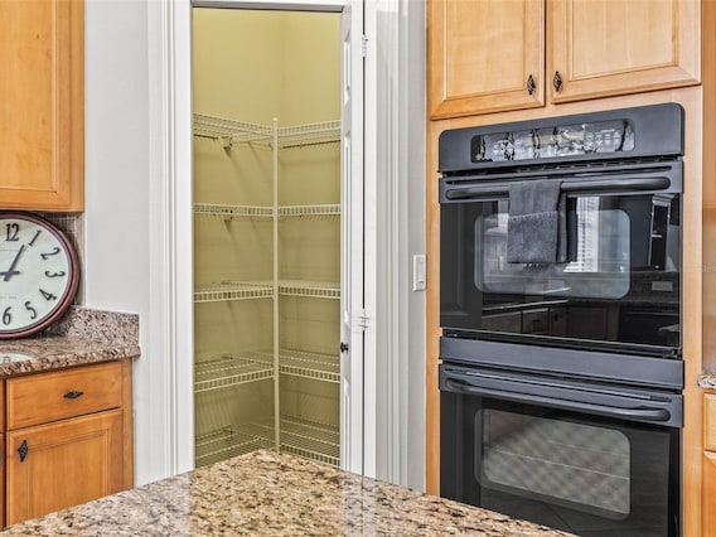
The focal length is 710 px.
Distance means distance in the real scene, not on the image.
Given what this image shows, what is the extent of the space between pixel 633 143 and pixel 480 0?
0.71 m

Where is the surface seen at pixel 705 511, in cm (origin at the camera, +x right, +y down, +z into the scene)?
(93, 65, 193)

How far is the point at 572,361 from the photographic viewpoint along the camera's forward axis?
2158mm

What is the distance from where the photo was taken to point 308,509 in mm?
870

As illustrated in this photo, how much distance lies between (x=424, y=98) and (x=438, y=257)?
556mm

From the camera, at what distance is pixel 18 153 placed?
8.21 ft

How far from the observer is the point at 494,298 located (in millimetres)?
2324

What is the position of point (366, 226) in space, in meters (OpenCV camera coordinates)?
(0.03, -0.14, 2.27)

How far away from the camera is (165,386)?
237 centimetres

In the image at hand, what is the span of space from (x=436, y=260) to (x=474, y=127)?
464 mm

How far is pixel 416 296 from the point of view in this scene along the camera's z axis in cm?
243

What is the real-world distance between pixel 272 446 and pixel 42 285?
153cm

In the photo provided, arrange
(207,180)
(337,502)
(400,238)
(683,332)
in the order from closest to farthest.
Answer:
(337,502) < (683,332) < (400,238) < (207,180)

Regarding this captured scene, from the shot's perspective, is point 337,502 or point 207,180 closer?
point 337,502

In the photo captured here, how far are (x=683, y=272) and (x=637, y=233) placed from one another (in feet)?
0.53

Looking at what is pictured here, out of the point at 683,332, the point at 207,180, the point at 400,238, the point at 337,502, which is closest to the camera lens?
the point at 337,502

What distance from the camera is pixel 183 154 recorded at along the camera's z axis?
7.74ft

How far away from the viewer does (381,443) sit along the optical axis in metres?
2.29

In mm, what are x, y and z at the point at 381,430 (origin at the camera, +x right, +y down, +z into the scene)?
(75, 523, 2290)

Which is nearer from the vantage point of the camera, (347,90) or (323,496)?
(323,496)

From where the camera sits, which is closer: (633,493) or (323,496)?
(323,496)

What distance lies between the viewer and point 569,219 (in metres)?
2.15

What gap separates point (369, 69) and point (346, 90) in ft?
0.55
